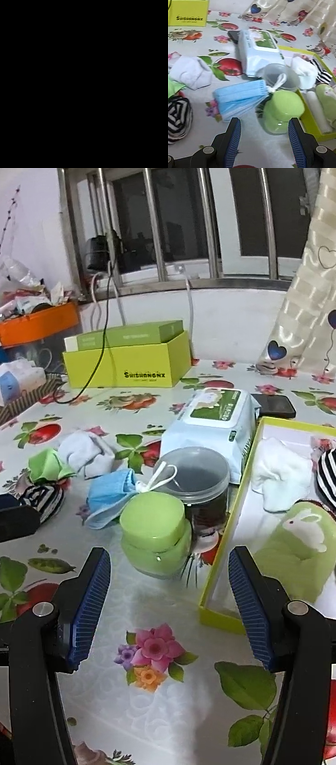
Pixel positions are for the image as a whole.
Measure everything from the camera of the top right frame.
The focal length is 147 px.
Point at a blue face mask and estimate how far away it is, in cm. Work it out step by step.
Position in the image: (240, 97)
Endpoints: (217, 107), (268, 86)
Size in pixels = √((268 − 217)² + (107 − 86)²) = 55 px
Physical size ≈ 8.7 cm
Depth = focal length × physical size ÷ size in pixels = 147 × 8.7 ÷ 55 = 23.3 cm
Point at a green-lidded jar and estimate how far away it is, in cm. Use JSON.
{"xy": [281, 110], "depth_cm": 19.7}
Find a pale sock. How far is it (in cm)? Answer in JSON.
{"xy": [191, 72], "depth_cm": 23.4}
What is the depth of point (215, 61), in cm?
32.8
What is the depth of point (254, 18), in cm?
63.5
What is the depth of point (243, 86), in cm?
21.7
